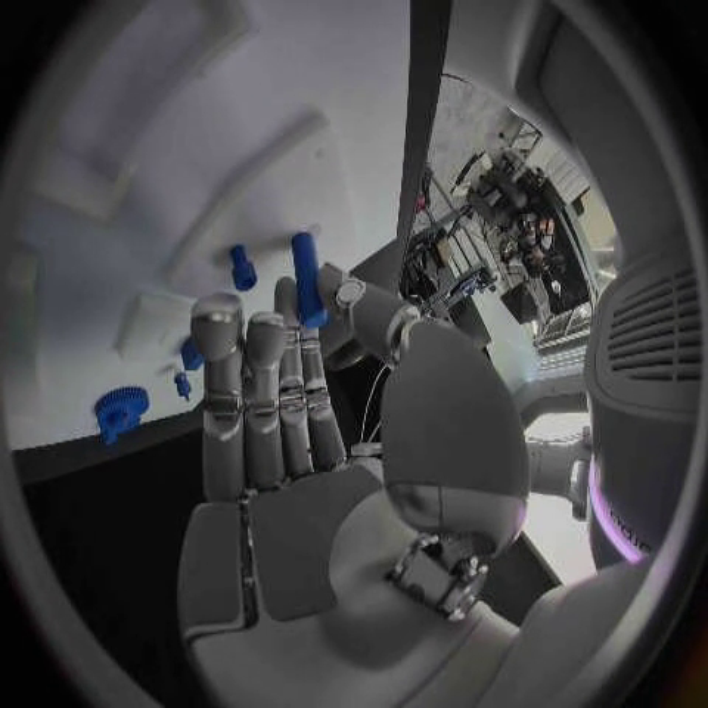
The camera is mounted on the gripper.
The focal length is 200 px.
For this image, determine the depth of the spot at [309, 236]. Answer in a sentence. As far as I can tell, the spot at [309, 236] is 4.9in from the camera.
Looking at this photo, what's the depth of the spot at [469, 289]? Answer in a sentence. The distance between the lens and the spot at [469, 289] is 53.6in.
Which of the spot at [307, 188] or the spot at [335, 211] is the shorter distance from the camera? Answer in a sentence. Weighing the spot at [307, 188] against the spot at [335, 211] for camera distance, the nearer is the spot at [307, 188].
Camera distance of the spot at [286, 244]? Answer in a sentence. The spot at [286, 244] has a depth from the camera of 5.1in.
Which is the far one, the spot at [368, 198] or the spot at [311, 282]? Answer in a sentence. Of the spot at [368, 198] and the spot at [311, 282], the one farther from the camera is the spot at [368, 198].
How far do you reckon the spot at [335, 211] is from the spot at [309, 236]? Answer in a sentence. distance from the spot at [335, 211] to the spot at [309, 236] is roughly 1.1in
